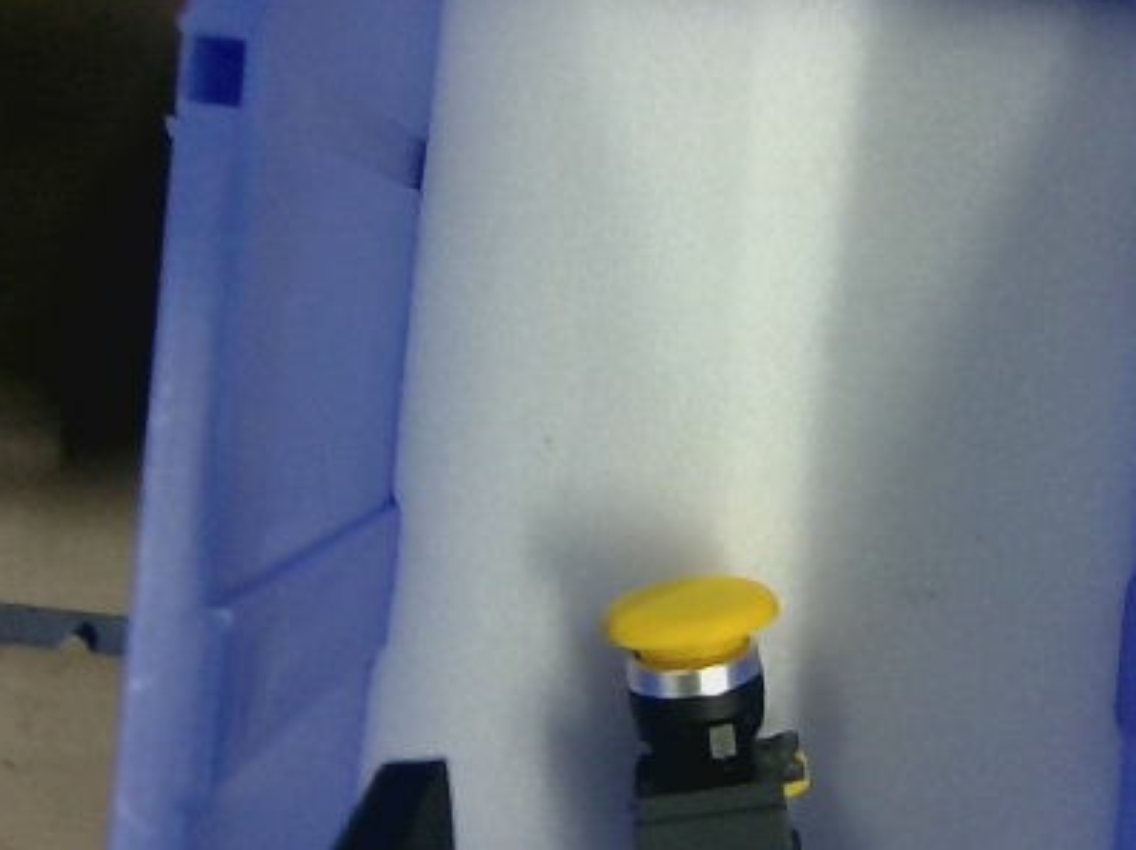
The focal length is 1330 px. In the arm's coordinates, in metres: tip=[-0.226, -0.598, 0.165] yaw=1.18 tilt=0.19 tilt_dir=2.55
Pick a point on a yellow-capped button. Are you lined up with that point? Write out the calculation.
Yellow-capped button: at (685, 622)
Where the gripper would land: (784, 603)
Offset right in the picture ≈ -0.022 m
Offset up in the picture ≈ 0.001 m
Picture right, in the arm's axes = (cos(yaw), sin(yaw)) = (cos(1.18), sin(1.18)) = (0.381, 0.925)
Picture up, in the arm's axes = (-sin(yaw), cos(yaw)) = (-0.925, 0.381)
Move = offset right × picture right + offset up × picture up = -0.022 × (0.381, 0.925) + 0.001 × (-0.925, 0.381) = (-0.009, -0.020) m
Target = tip + move = (-0.226, -0.598) + (-0.009, -0.020) = (-0.235, -0.618) m
Distance to move = √((-0.009)² + (-0.020)²) = 0.022 m
Lined up (within 0.02 m)? 0.022 ≥ 0.02, so no
